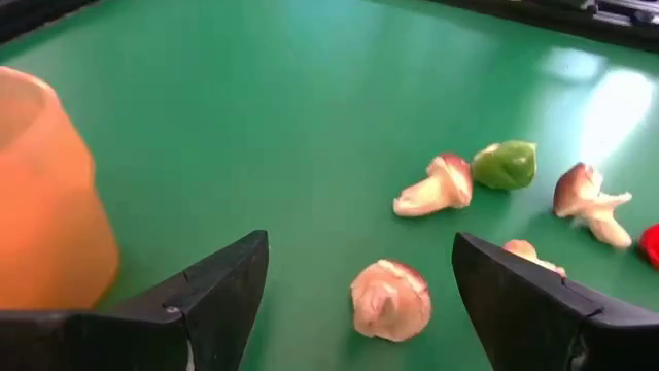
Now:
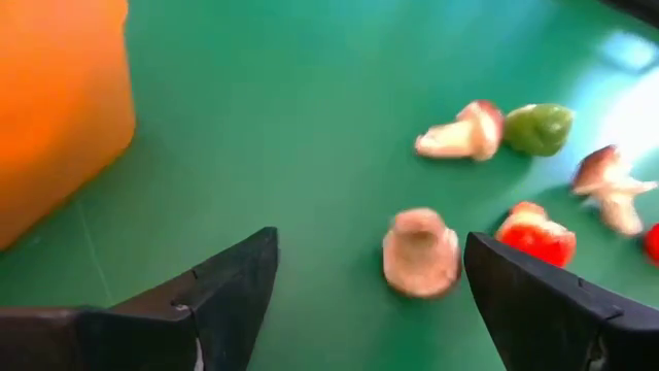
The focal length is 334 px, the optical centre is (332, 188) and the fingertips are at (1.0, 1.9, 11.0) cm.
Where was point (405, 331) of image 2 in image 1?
out of view
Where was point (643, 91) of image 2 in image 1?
[598, 100]
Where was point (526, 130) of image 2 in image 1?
[495, 169]
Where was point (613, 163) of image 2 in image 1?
[586, 180]
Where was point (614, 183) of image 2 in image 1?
[592, 201]
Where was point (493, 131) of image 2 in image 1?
[462, 180]
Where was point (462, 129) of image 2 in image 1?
[434, 184]
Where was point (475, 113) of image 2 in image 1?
[441, 167]
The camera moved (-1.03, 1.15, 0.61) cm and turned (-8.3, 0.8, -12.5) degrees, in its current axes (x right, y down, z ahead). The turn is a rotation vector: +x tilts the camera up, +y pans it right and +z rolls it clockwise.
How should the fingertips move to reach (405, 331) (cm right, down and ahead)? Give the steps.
In image 1: out of view, so can't triangulate
Estimated depth ≈ 10.4 cm
Right of the camera = (x − centre x) × depth ÷ focal length = (405 − 332) × 10.4 ÷ 334 = 2.3 cm
Down from the camera = (y − centre y) × depth ÷ focal length = (331 − 188) × 10.4 ÷ 334 = 4.5 cm
Offset = (right, down, depth) − fingertips = (2.3, 4.5, 10.4) − (1.0, 1.9, 11.0) = (1.3, 2.6, -0.6) cm
Would closing now pinch that exact spot? no
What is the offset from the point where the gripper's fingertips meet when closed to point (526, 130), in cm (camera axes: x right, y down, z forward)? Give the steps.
In image 1: (495, 169)
Lens distortion: small
Without the rotation = (495, 169) rotated by (8.3, -0.8, 12.5) degrees = (497, 156)
Disparity in x = 497 − 526 = -29 px
Pixels from centre = 497 − 332 = 165 px
Depth = (focal length × move right − pixels from centre × move ahead) ÷ disparity = (334 × (-1.03) − 165 × 0.61) ÷ (-29) = (-344.02 − 100.65) ÷ (-29) = -444.67 ÷ (-29) = 15.3 cm
Right of the camera = (x − centre x) × depth ÷ focal length = (526 − 332) × 15.3 ÷ 334 = 8.9 cm
Down from the camera = (y − centre y) × depth ÷ focal length = (130 − 188) × 15.3 ÷ 334 = -2.7 cm
Offset = (right, down, depth) − fingertips = (8.9, -2.7, 15.3) − (1.0, 1.9, 11.0) = (7.9, -4.6, 4.3) cm
Would closing now pinch that exact spot? no
